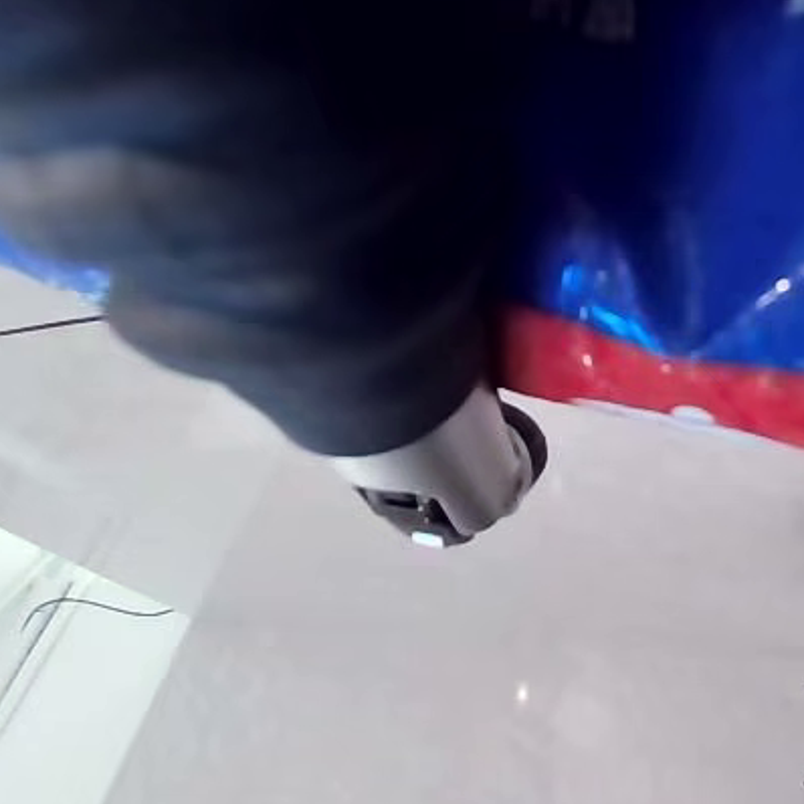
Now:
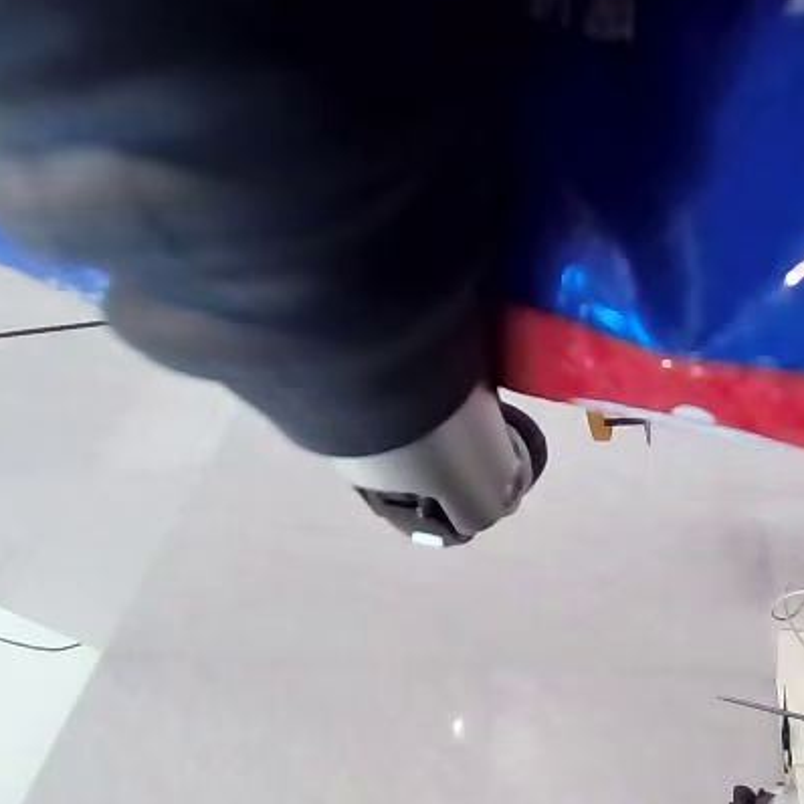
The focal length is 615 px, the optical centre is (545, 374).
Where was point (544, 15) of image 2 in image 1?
on the gripper
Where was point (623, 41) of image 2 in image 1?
on the gripper
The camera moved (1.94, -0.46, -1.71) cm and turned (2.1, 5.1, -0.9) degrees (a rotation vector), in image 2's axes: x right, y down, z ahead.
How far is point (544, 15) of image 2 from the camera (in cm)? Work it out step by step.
In image 1: it moves with the camera, so can't triangulate
Estimated depth: about 6.6 cm
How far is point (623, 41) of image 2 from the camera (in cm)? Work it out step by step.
In image 1: it moves with the camera, so can't triangulate
Estimated depth: about 6.6 cm
